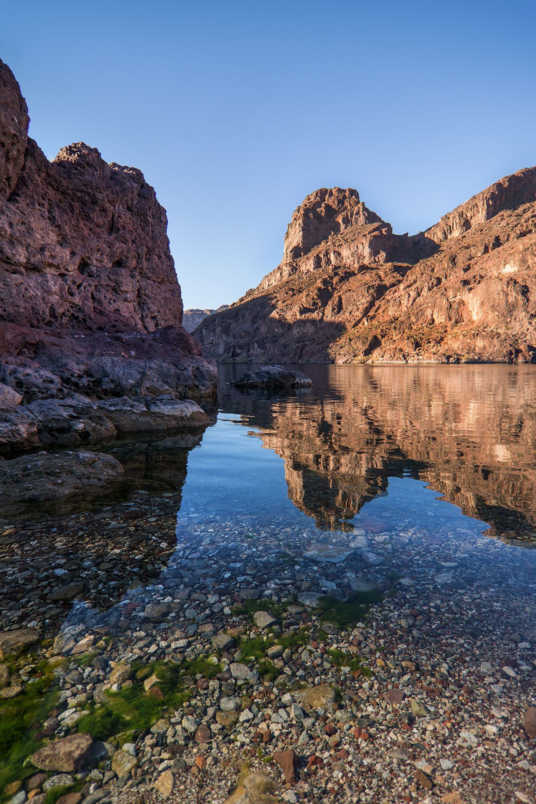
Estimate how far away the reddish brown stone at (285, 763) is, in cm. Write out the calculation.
Endpoints: (275, 751), (292, 783)
Actual size ≈ 26.0 cm
Size in pixels = √((292 − 275)² + (783 − 751)²) = 36 px
Focal length ≈ 380 px
Distance from the camera = focal length × actual size / size in pixels = 380 × 26.0 / 36 = 274.4 cm
